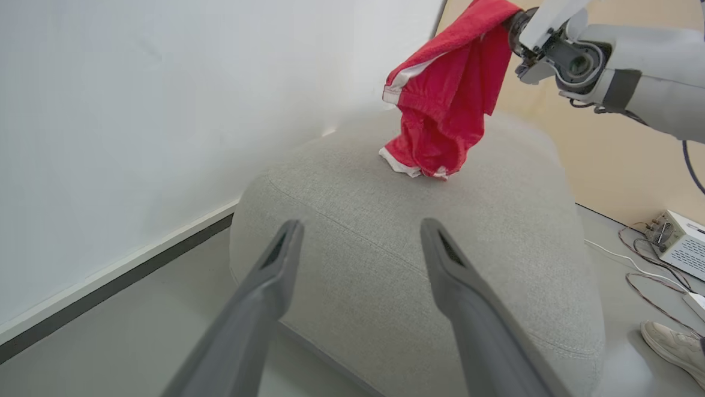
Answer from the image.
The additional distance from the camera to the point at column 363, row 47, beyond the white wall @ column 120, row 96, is 22.0 inches.
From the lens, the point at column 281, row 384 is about 19.9 inches away.
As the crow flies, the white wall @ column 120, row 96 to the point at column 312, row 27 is 18.4 inches.
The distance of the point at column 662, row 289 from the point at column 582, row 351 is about 50.7 inches.
